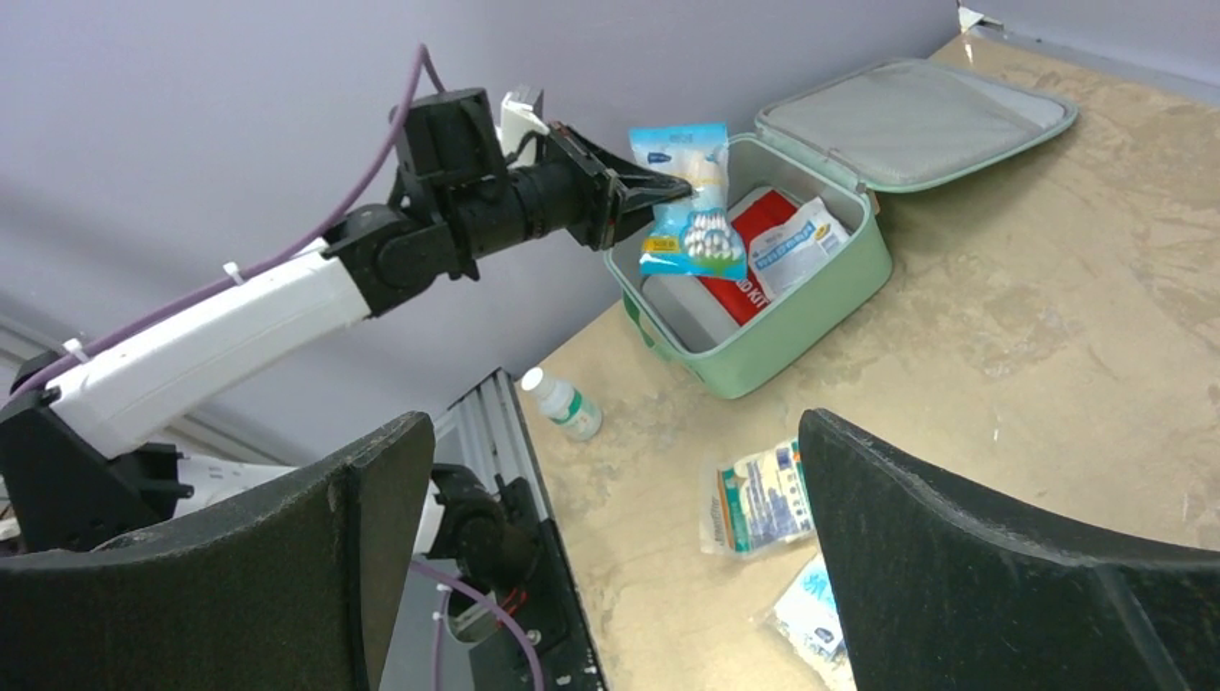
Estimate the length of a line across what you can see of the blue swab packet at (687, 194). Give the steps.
Physical size ≈ 13.3 cm
Endpoints: (682, 126), (694, 275)
Size in the image = √((694 − 682)² + (275 − 126)²) = 149 px
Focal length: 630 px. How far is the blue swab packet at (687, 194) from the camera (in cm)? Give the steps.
Distance = focal length × physical size ÷ size in the image = 630 × 13.3 ÷ 149 = 56.2 cm
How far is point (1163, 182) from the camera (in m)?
0.51
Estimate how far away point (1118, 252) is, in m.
0.49
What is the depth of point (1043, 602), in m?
0.06
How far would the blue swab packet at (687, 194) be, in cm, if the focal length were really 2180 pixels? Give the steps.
Distance = focal length × physical size ÷ size in the image = 2180 × 13.3 ÷ 149 = 194.6 cm
